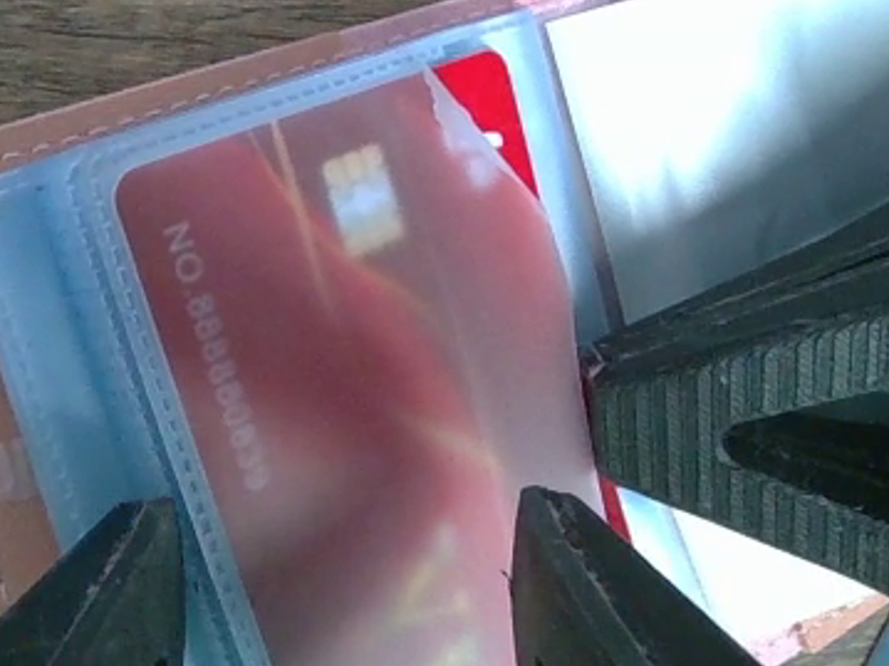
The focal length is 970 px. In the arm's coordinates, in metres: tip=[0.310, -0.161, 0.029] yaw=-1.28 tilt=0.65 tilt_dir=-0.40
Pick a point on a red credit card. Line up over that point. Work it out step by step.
Red credit card: pixel (352, 278)
Where the gripper would land: (327, 540)
Gap right in the image ≈ 0.003 m
Gap up in the image ≈ 0.027 m
Image right, in the arm's axes = (cos(yaw), sin(yaw)) = (cos(-1.28), sin(-1.28)) = (0.287, -0.958)
Image up, in the arm's axes = (-sin(yaw), cos(yaw)) = (0.958, 0.287)
Move = gap right × image right + gap up × image up = 0.003 × (0.287, -0.958) + 0.027 × (0.958, 0.287) = (0.027, 0.005) m
New position = tip + move = (0.310, -0.161) + (0.027, 0.005) = (0.337, -0.156) m
Length of the move = √(0.027² + 0.005²) = 0.027 m
Lined up to begin with (within 0.02 m)? 0.027 ≥ 0.02, so no
